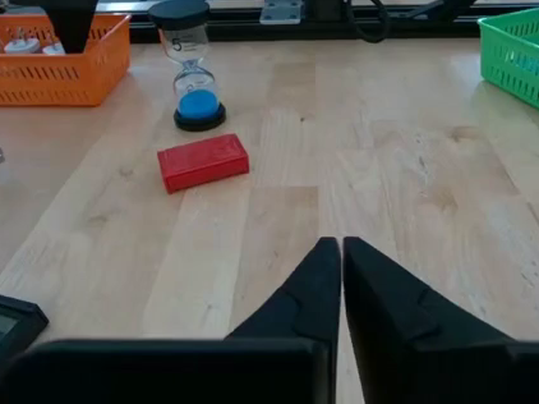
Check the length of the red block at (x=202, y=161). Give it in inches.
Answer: Estimated 2.4 in.
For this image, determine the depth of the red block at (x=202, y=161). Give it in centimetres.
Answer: It's about 29.7 cm away.
